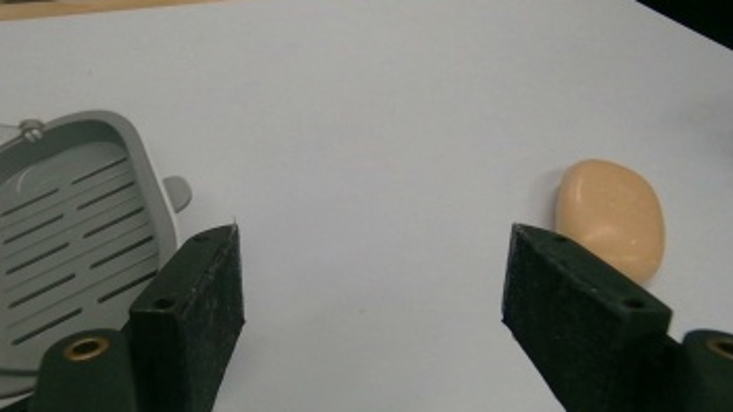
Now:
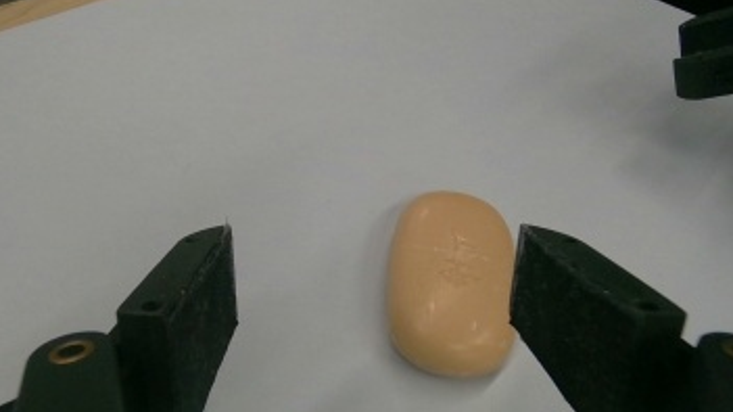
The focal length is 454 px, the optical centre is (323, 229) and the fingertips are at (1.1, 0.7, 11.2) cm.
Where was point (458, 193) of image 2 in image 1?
[613, 163]
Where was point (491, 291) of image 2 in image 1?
[646, 223]
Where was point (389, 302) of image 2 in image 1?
[559, 222]
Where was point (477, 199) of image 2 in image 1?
[628, 170]
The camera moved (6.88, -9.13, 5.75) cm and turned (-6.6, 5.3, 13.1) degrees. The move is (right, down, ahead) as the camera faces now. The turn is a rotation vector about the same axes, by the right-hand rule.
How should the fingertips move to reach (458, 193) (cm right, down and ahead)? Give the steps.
Match in image 1: (613, 163)
Lens distortion: small
With the camera's turn undone = (613, 163) rotated by (6.6, -5.3, -13.1) degrees = (538, 55)
Disparity in y = 55 - 193 = -138 px
Pixels from centre = 55 - 229 = -174 px
Depth = (focal length · move down - pixels from centre · move ahead) / disparity = (454 · (-9.13) - (-174) · 5.75) / (-138) = (-4145.02 - (-1000.5)) / (-138) = -3144.52 / (-138) = 22.8 cm
Right of the camera = (x - centre x) · depth / focal length = (458 - 323) · 22.8 / 454 = 6.8 cm
Down from the camera = (y - centre y) · depth / focal length = (193 - 229) · 22.8 / 454 = -1.8 cm
From the fingertips = (right, down, depth) - fingertips = (6.8, -1.8, 22.8) - (1.1, 0.7, 11.2) = (5.7, -2.5, 11.6) cm
If I closed now, would that point be between the fingertips? no
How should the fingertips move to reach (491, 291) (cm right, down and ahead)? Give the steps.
Match in image 1: (646, 223)
Lens distortion: small
With the camera's turn undone = (646, 223) rotated by (6.6, -5.3, -13.1) degrees = (577, 107)
Disparity in y = 107 - 291 = -184 px
Pixels from centre = 107 - 229 = -122 px
Depth = (focal length · move down - pixels from centre · move ahead) / disparity = (454 · (-9.13) - (-122) · 5.75) / (-184) = (-4145.02 - (-701.5)) / (-184) = -3443.52 / (-184) = 18.7 cm
Right of the camera = (x - centre x) · depth / focal length = (491 - 323) · 18.7 / 454 = 6.9 cm
Down from the camera = (y - centre y) · depth / focal length = (291 - 229) · 18.7 / 454 = 2.6 cm
From the fingertips = (right, down, depth) - fingertips = (6.9, 2.6, 18.7) - (1.1, 0.7, 11.2) = (5.8, 1.9, 7.5) cm
If I closed now, would that point be between the fingertips? no
